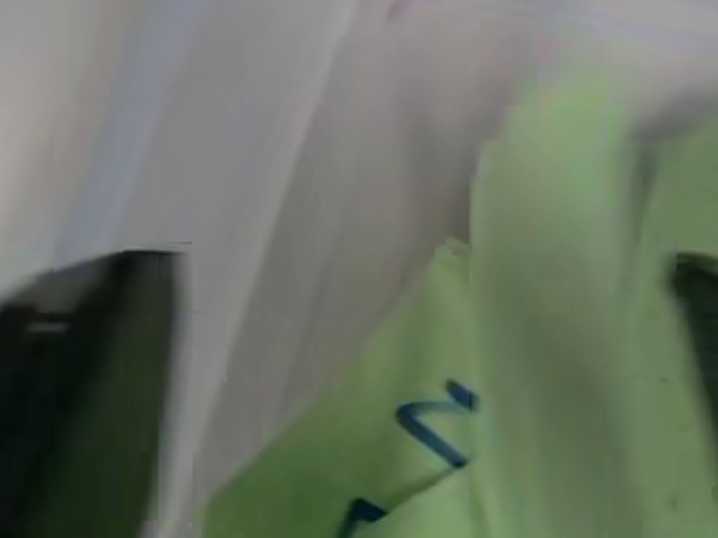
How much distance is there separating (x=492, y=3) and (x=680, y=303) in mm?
100

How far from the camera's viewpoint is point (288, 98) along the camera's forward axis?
0.596 feet

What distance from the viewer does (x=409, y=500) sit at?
142mm

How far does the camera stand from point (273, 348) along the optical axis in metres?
0.171

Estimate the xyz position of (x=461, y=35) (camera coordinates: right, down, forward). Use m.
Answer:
(0.022, -0.050, 0.181)

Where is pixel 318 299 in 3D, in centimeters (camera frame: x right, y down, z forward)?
(-0.8, 0.6, 17.2)

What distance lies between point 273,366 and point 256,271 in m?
0.020

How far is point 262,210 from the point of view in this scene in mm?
177

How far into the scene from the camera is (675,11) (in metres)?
0.171

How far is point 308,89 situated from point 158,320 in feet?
0.335

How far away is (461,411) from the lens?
0.473 feet

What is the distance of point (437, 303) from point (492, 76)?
5.5 centimetres

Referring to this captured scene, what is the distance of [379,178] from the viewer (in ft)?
0.580

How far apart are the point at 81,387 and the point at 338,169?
117mm

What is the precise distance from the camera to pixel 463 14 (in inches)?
7.15

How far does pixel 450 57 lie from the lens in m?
0.180

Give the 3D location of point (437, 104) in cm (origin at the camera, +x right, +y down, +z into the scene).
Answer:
(1.6, -3.5, 17.8)

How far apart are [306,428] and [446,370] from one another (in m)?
0.026
